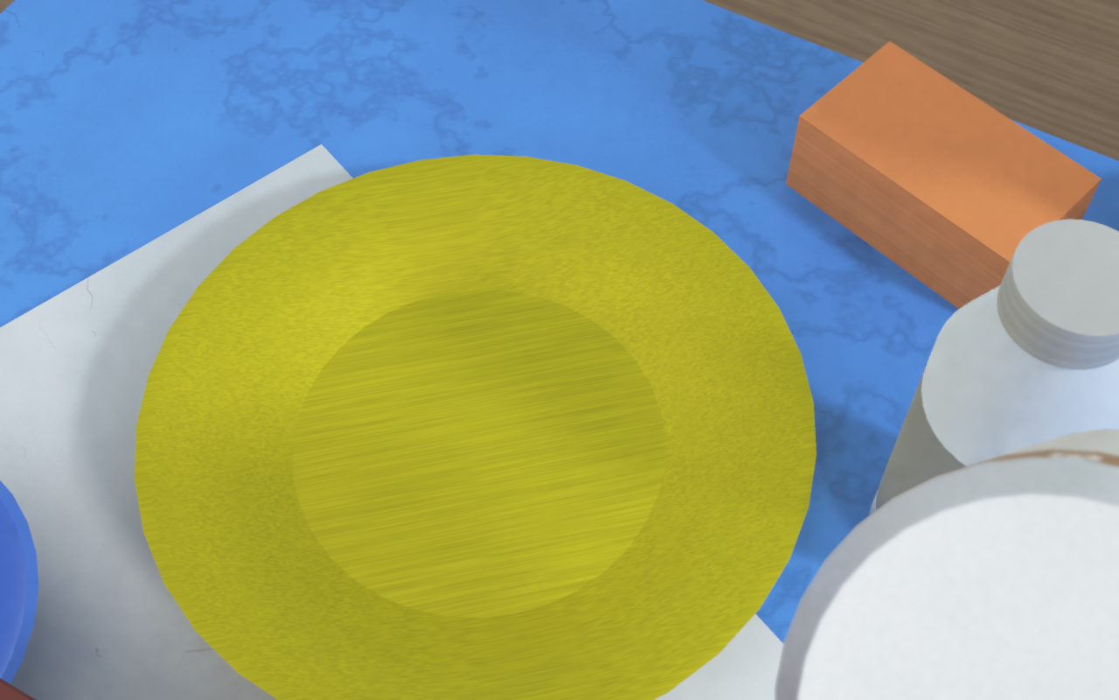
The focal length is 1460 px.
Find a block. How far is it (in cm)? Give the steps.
Pixel: (931, 174)
Edges: (883, 253), (984, 102)
Apparent size = √((984 - 883)² + (253 - 102)²) = 182 px
True size ≈ 5.6 cm
Depth = focal length · true size / apparent size = 1460 · 5.6 / 182 = 44.9 cm
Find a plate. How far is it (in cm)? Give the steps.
Pixel: (476, 441)
Edges: (136, 427), (814, 427)
Apparent size = 814 - 136 = 678 px
True size ≈ 18.9 cm
Depth = focal length · true size / apparent size = 1460 · 18.9 / 678 = 40.7 cm
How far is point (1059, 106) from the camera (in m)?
1.39
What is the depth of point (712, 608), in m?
0.38
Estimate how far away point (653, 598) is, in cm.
39.0
